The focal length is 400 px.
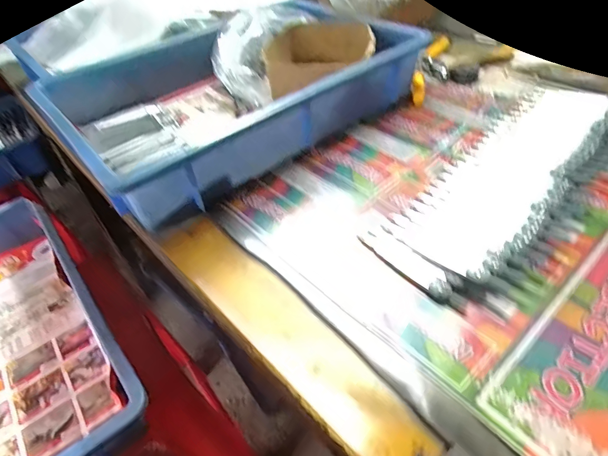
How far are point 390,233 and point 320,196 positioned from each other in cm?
9.2

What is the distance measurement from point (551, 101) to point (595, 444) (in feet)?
1.34

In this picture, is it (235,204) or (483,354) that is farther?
(235,204)

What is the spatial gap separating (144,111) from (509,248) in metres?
0.47

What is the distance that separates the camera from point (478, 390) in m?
0.26

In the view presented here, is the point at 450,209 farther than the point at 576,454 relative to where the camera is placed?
Yes

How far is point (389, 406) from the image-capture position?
26.2cm

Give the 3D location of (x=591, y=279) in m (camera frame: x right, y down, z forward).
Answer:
(0.230, 0.041, 0.319)

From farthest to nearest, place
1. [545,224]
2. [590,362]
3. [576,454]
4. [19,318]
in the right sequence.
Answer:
[19,318] → [545,224] → [590,362] → [576,454]

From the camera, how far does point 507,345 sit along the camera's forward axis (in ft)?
0.94

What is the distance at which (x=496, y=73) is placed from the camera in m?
0.57

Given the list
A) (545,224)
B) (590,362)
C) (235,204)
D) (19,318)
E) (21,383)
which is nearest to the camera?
(590,362)

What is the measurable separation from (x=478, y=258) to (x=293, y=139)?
0.23m

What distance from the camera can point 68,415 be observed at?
17.26 inches

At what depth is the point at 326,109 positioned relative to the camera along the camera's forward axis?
0.45 meters

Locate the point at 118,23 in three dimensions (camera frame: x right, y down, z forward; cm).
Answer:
(-32.9, -36.2, 70.6)

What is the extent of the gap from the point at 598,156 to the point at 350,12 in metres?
0.38

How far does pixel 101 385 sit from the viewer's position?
46.2 centimetres

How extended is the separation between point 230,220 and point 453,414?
0.25m

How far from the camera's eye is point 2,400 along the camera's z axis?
1.506 feet

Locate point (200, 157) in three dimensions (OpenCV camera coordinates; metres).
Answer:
(-0.095, -0.065, 0.364)

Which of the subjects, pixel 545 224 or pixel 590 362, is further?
pixel 545 224

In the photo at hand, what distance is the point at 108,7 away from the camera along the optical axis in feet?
2.19
